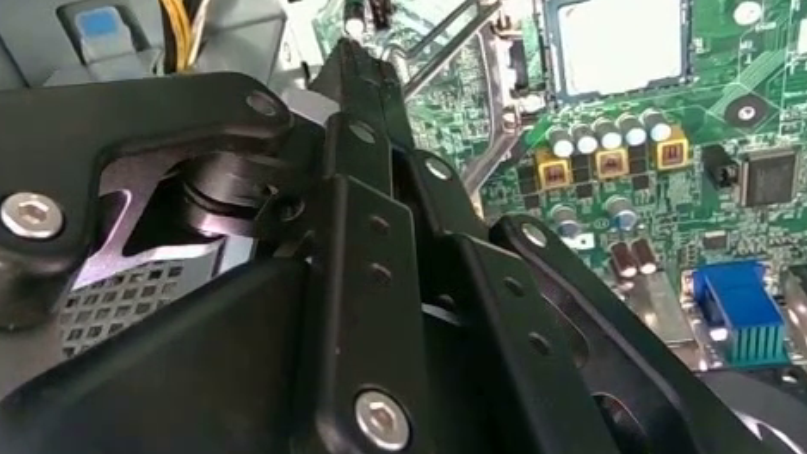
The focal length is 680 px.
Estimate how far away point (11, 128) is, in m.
0.085
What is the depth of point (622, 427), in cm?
9.5
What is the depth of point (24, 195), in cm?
7.6
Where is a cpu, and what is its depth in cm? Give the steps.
Location: (622, 35)
Edge pixels: (547, 47), (691, 22)
Size in pixels = sqrt((691 - 547)^2 + (47 - 22)^2) = 146 px
Real size ≈ 4.0 cm
Depth = focal length * real size / size in pixels = 680 * 4.0 / 146 = 18.6 cm
